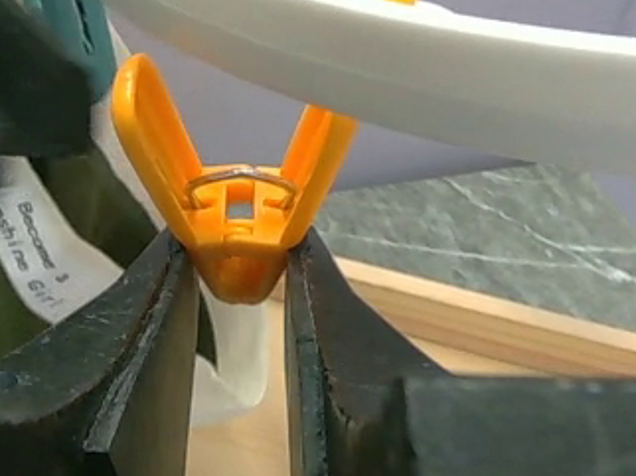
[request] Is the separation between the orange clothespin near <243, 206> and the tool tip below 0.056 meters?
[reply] yes
